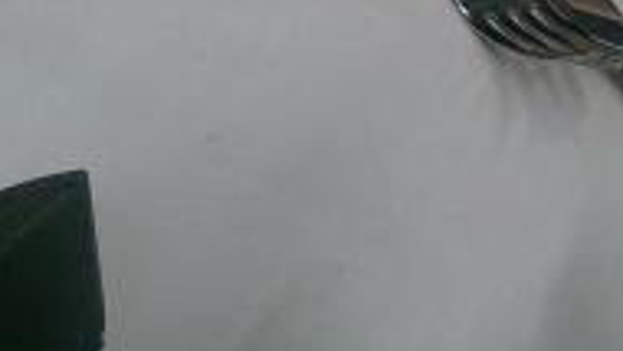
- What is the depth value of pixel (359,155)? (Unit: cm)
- 15.3 centimetres
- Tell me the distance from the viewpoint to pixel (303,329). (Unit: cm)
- 13.1 centimetres
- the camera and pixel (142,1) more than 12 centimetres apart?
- Yes
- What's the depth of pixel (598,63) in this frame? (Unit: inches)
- 6.4 inches
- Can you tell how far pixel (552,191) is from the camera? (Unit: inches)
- 5.9 inches
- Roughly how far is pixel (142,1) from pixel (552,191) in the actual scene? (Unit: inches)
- 4.2 inches
